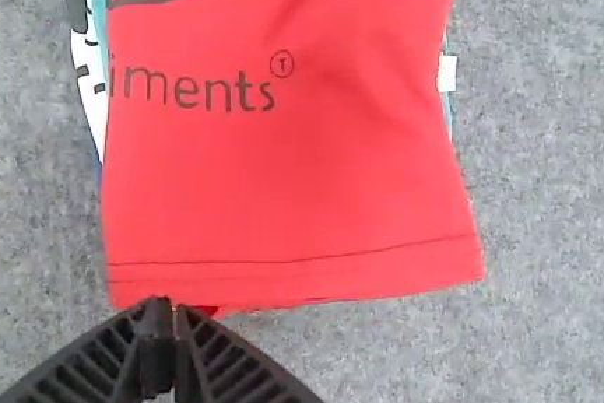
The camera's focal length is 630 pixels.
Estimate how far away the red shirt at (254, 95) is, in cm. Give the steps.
True size ≈ 12.8 cm
Edge pixels: (111, 95), (438, 95)
Apparent size = 438 - 111 = 327 px
Depth = focal length × true size / apparent size = 630 × 12.8 / 327 = 24.7 cm
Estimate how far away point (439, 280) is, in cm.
25.0
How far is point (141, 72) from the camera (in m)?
0.237
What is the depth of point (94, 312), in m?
0.296
